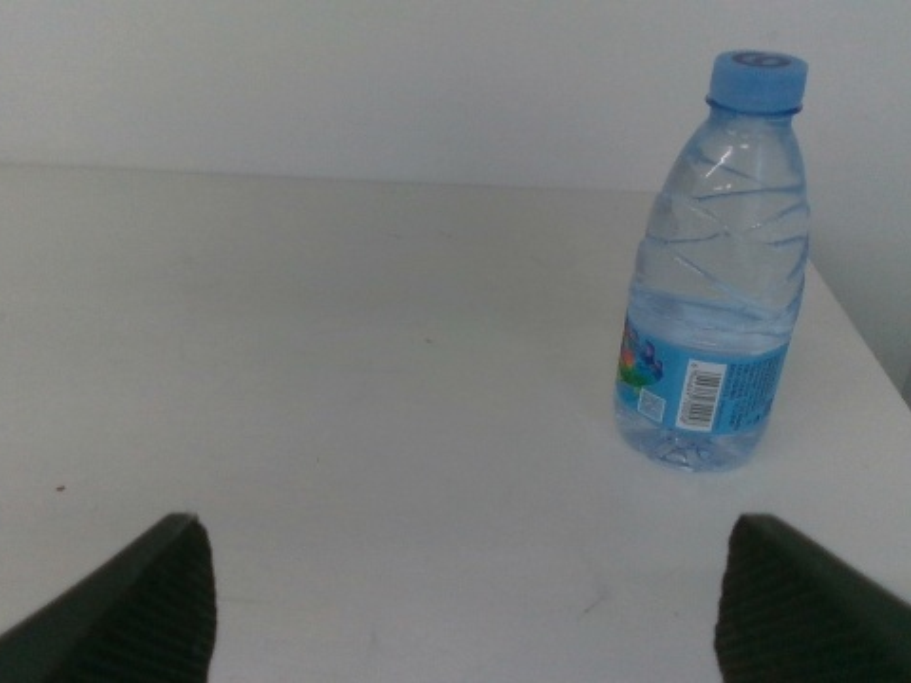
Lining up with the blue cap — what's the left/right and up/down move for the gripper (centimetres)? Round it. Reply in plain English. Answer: Lining up the fingers on the blue cap means moving them 10 cm right and 5 cm up.
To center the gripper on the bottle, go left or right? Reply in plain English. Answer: To line up with the bottle, the gripper must shift right.
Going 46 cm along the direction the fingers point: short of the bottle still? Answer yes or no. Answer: No
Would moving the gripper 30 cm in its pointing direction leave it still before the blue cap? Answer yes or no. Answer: No
